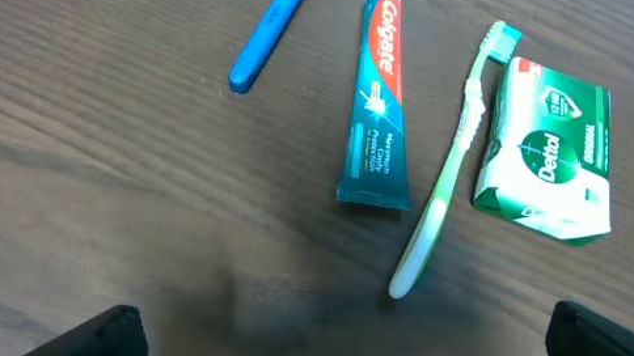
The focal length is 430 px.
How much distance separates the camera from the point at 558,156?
0.617 feet

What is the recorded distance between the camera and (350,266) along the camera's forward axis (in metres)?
0.18

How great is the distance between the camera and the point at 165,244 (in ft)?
0.59

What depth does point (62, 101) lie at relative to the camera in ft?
0.66

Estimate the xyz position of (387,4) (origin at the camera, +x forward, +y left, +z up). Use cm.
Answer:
(23.0, -3.8, 9.5)

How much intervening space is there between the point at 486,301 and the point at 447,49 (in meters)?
0.15

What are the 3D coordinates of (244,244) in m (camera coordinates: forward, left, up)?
(0.183, 0.031, -0.028)

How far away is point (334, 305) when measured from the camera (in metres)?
0.18

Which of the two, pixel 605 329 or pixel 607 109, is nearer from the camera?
pixel 605 329

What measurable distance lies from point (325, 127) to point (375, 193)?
0.148ft

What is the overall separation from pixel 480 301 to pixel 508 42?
0.15 metres

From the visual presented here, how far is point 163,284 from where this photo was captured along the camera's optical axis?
172 mm

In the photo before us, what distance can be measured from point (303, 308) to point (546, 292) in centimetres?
11.2

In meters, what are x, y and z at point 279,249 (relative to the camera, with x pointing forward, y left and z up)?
(0.184, 0.016, -0.031)

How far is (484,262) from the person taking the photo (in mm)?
192

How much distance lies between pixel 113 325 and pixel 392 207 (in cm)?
13.0

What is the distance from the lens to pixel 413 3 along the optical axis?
0.26 metres

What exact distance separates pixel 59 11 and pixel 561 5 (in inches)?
12.23

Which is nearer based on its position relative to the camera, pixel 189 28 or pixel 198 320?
pixel 198 320

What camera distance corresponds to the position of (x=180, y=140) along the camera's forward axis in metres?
0.20

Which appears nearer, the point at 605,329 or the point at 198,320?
the point at 605,329

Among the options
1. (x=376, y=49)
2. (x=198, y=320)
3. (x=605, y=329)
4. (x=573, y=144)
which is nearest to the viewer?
(x=605, y=329)

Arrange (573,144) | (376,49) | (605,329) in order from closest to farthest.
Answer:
(605,329)
(573,144)
(376,49)
